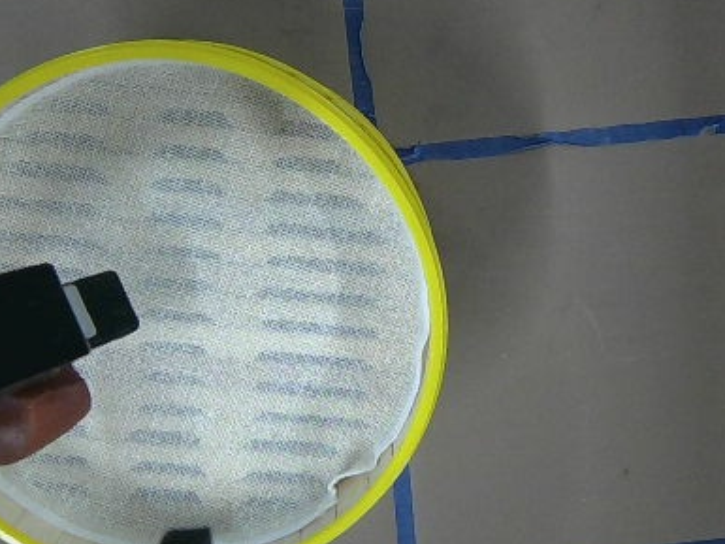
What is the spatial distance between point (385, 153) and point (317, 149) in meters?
0.03

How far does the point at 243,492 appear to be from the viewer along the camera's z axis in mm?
393

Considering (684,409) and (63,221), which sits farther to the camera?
(684,409)

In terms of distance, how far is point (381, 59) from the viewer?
0.44 meters

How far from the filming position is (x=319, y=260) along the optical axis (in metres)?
0.37

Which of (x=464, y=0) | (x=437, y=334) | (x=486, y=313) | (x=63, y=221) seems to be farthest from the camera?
(x=486, y=313)

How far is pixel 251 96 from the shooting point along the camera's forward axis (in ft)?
1.17

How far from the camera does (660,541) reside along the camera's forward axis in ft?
1.62

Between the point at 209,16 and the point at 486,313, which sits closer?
the point at 209,16

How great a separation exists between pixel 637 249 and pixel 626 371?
6.8 centimetres

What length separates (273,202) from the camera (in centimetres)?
36.8

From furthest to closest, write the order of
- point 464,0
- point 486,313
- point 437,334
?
point 486,313 > point 464,0 > point 437,334

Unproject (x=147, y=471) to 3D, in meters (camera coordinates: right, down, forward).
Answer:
(-0.093, 0.087, 0.392)

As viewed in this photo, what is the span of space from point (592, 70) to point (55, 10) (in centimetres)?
27.1

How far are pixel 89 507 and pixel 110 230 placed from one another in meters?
0.12

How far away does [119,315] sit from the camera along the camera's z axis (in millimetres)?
298

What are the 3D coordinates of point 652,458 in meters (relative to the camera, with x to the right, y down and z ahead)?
(0.160, 0.103, 0.483)

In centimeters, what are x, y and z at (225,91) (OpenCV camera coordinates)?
(-5.6, -7.4, 35.7)

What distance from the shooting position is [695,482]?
485 millimetres

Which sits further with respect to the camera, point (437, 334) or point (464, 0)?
point (464, 0)

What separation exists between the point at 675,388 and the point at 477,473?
11.8 cm

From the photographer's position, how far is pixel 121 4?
0.44m

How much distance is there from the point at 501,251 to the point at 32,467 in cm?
24.5
